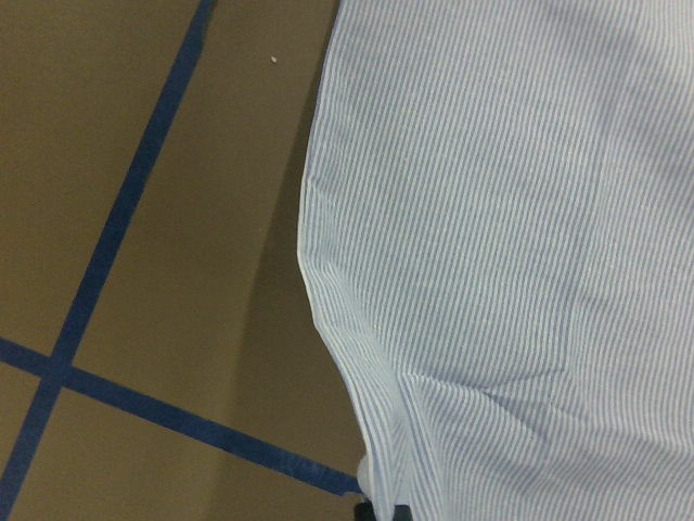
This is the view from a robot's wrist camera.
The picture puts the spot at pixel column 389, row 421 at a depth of 17.6 centimetres.
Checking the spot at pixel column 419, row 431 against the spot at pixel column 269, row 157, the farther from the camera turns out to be the spot at pixel column 269, row 157.
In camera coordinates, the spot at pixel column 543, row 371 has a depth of 22.0 centimetres.
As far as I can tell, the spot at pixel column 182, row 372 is 22.8 centimetres from the camera.
